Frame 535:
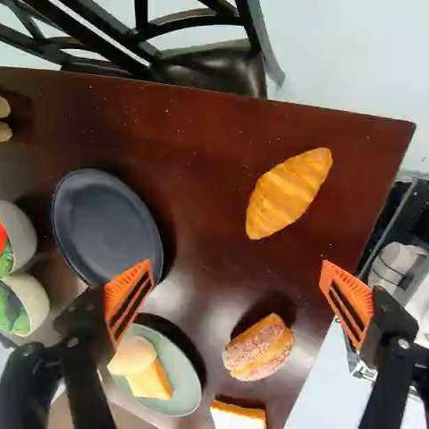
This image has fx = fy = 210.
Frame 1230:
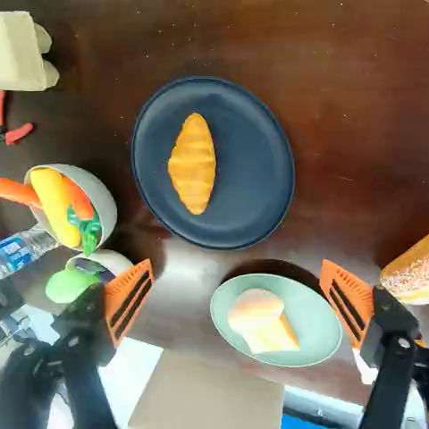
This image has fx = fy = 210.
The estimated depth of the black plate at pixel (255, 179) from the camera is 30.7 cm.
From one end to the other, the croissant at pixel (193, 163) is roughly 13.7 cm.
